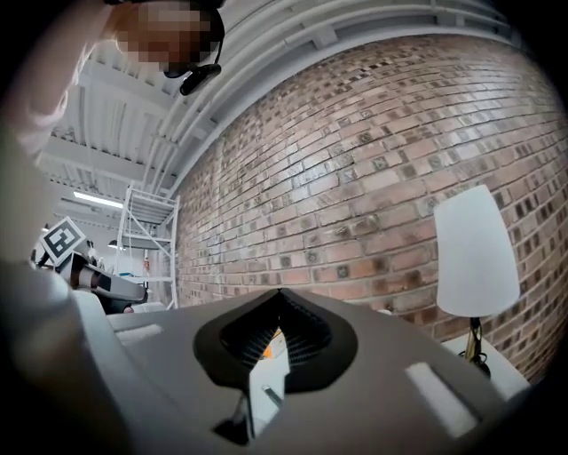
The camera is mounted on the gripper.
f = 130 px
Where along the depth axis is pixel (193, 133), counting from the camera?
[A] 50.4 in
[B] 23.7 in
A
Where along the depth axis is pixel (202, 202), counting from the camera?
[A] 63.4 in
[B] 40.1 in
B
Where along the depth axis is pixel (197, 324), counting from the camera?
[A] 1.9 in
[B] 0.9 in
A
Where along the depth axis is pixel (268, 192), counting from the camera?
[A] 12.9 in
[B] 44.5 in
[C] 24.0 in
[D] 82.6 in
C
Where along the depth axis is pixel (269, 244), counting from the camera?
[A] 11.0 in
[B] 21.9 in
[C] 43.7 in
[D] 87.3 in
B
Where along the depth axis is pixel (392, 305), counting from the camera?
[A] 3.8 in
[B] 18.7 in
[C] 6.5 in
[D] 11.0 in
D
